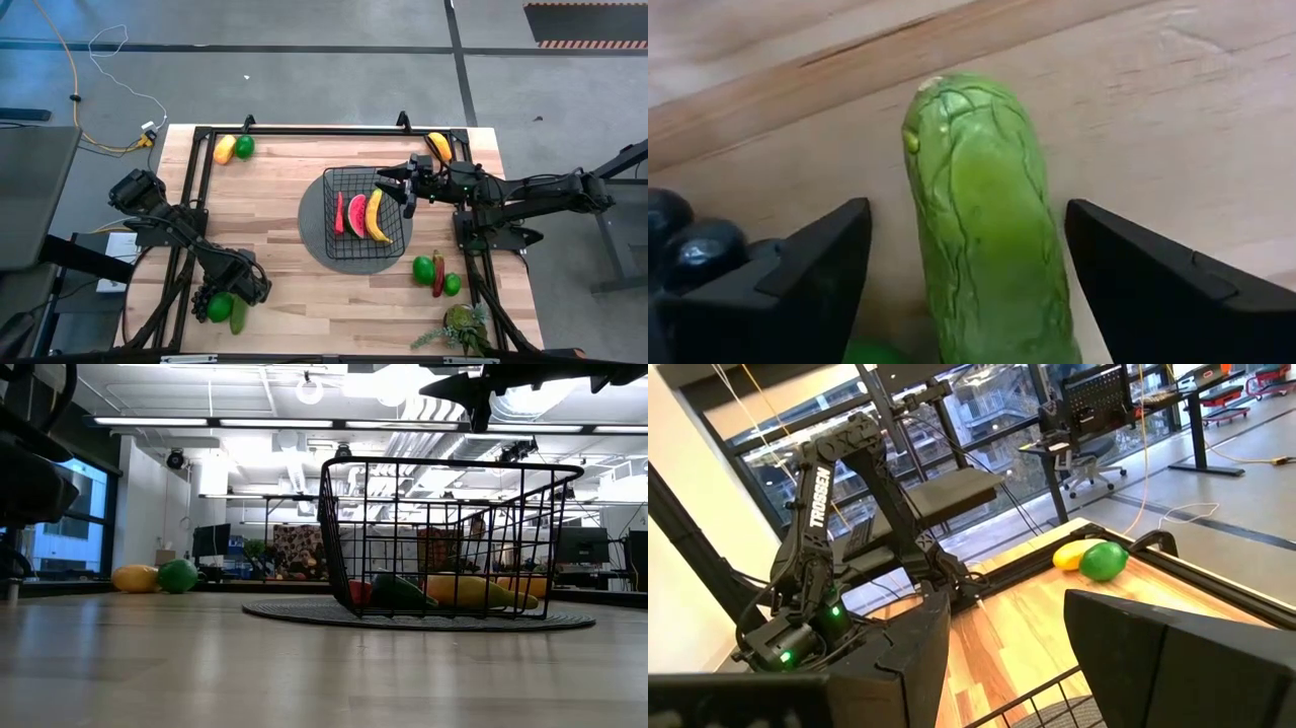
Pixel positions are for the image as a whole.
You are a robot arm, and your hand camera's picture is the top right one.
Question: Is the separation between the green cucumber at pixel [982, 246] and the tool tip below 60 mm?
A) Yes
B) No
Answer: A

